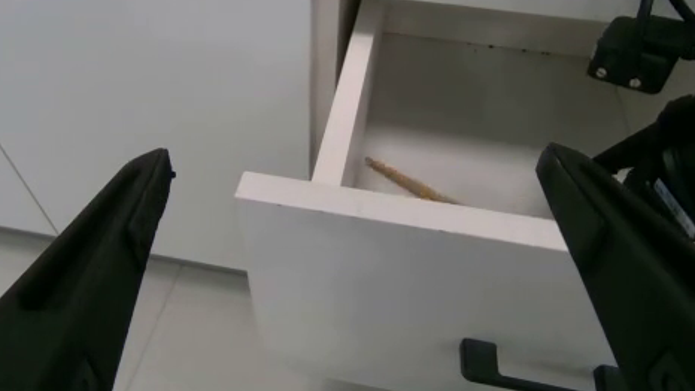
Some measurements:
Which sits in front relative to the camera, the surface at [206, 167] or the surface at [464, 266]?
surface at [464, 266]
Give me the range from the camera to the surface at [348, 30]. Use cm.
39.0
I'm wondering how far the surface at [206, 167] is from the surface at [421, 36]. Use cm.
29.8
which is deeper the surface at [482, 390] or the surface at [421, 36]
surface at [421, 36]
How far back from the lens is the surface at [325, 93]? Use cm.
40.6
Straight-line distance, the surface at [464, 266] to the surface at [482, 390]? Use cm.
14.2
